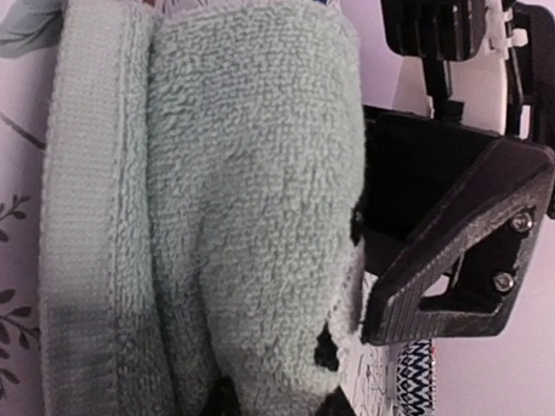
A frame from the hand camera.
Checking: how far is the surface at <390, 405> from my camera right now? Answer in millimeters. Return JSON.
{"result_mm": 465}

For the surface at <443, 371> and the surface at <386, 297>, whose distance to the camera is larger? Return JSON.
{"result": "surface at <443, 371>"}

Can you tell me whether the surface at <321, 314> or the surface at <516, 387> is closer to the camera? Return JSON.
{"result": "surface at <321, 314>"}

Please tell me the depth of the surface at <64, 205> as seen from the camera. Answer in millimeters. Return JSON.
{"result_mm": 71}

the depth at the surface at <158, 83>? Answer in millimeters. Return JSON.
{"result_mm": 84}

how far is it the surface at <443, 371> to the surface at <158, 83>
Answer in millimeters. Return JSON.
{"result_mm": 591}

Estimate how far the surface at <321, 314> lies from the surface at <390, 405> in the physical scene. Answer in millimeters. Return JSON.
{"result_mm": 469}

